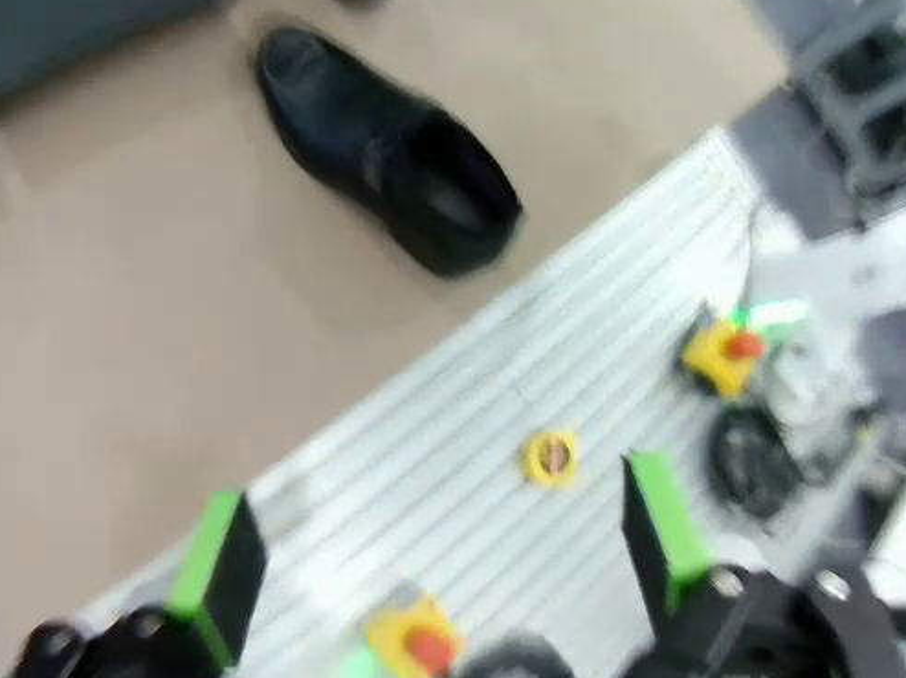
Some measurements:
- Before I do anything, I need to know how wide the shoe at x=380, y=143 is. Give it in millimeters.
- around 95 millimeters
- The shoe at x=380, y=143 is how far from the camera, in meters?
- around 0.481 meters
